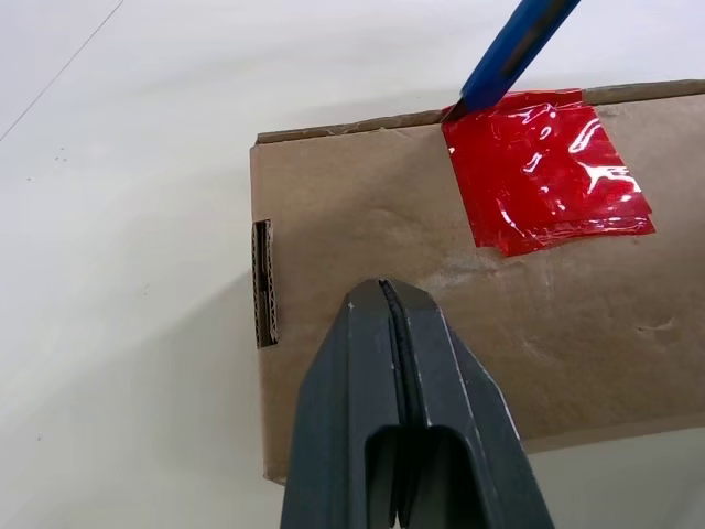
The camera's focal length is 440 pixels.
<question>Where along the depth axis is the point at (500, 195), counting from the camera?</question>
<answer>116 mm.</answer>
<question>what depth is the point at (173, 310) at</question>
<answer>151 mm.</answer>
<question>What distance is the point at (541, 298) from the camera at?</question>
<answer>102 mm.</answer>
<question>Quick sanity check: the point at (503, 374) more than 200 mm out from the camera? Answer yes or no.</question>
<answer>No.</answer>
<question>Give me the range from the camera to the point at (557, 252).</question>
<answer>108 mm.</answer>
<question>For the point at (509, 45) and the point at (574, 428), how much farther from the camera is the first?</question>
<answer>26 mm.</answer>
